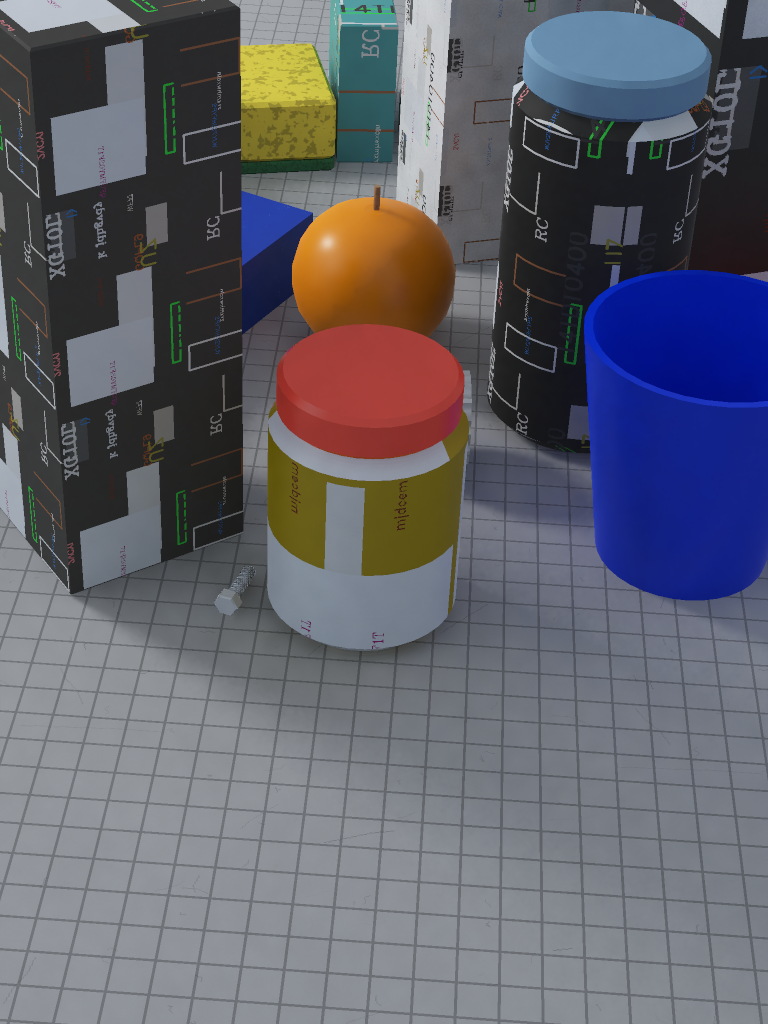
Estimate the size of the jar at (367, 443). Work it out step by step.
Physical size: about 10.7 cm
Opposite edges: (366, 650), (369, 324)
Size in the image = sqrt((369 - 366)^2 + (650 - 324)^2) = 326 px
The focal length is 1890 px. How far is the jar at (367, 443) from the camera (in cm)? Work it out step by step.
Depth = focal length * physical size / size in the image = 1890 * 10.7 / 326 = 62.0 cm
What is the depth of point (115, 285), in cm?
59.0
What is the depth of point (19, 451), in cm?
64.8
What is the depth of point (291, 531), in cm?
60.7
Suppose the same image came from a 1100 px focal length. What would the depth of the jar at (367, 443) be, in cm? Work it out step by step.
Depth = focal length * physical size / size in the image = 1100 * 10.7 / 326 = 36.1 cm
